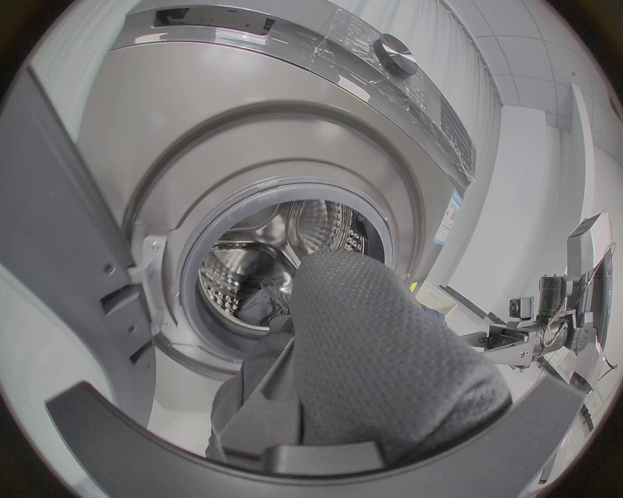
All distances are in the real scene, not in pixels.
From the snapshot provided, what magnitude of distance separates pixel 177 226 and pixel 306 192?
0.133 meters

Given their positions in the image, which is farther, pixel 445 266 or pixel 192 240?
pixel 445 266

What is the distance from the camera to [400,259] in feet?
0.928

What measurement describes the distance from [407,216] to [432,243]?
4.45 inches

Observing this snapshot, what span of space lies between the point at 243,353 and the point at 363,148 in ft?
1.140

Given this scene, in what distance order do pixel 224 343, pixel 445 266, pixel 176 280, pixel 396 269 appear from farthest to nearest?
pixel 445 266 → pixel 396 269 → pixel 224 343 → pixel 176 280

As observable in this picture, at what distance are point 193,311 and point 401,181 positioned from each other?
32.3 centimetres

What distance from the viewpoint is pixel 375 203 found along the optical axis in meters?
0.209

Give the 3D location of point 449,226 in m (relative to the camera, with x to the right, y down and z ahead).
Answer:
(0.297, -0.048, 0.295)

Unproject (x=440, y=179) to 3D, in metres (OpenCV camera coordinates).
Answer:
(0.214, -0.115, 0.224)

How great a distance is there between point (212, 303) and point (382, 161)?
33.4cm

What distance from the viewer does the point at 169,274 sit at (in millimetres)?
150

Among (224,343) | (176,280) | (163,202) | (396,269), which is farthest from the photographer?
(396,269)

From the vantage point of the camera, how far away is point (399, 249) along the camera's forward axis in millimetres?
270

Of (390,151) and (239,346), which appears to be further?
(239,346)

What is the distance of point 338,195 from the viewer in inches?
7.03

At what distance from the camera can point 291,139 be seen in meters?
0.144

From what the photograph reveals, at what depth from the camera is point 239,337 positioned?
0.279 m

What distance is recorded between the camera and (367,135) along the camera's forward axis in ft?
0.529

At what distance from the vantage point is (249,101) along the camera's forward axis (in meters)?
0.109

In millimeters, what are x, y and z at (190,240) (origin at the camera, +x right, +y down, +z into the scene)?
(-119, -8, 145)

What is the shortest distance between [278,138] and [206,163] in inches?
2.75

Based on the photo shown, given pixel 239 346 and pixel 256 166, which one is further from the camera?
pixel 239 346
